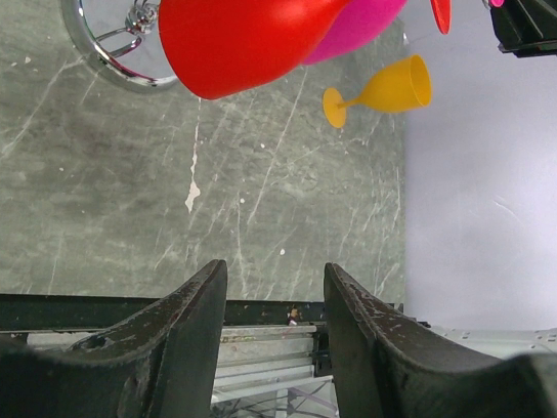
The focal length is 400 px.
- Could you tell me how far apart the point at x=333, y=89 and the point at x=256, y=72 really are? Tell me briefly.
- About 518 millimeters, straight-line.
- The point at x=10, y=283 vs the point at x=231, y=261: is the first one farther from the camera? (Y/N)
- N.
- Tell me the distance from the viewpoint to the point at x=279, y=64. Tell me briefly.
- About 258 millimeters from the camera.
